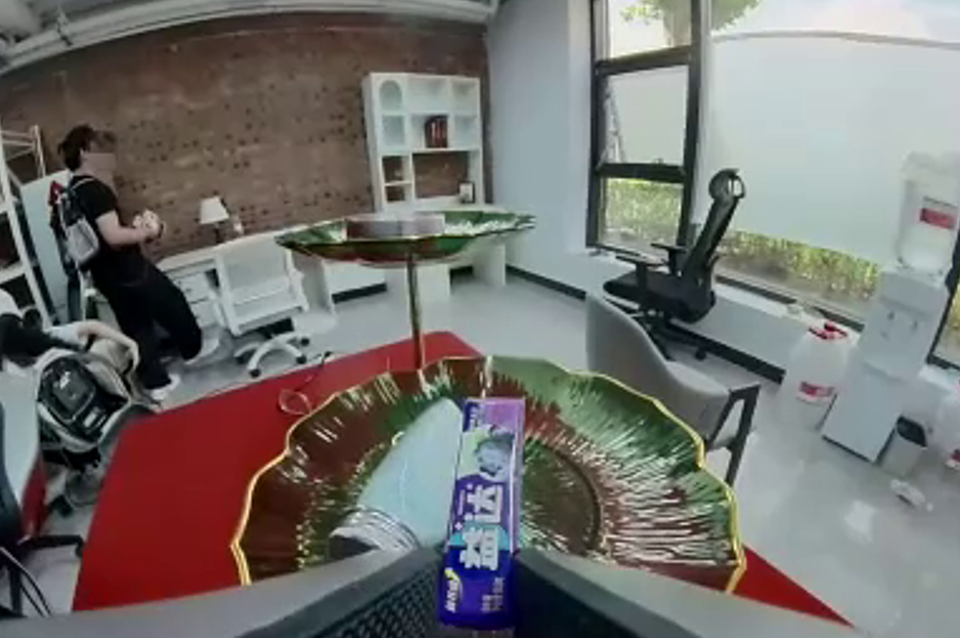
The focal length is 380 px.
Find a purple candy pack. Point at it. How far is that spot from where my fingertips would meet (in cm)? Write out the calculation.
Where the fingertips would meet: at (458, 544), depth: about 10.7 cm
Purple candy pack: at (476, 571), depth: about 10.1 cm
Forward = object depth - fingertip depth = 10.1 - 10.7 = -0.6 cm
Right of the fingertips: about 0.5 cm
Down from the fingertips: about 0.6 cm
Straight-line distance = sqrt(forward^2 + right^2 + down^2) = sqrt((-0.6)^2 + 0.5^2 + 0.6^2) = 1.0 cm
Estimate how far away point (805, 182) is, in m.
1.76
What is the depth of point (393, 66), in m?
2.84
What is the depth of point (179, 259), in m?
2.27
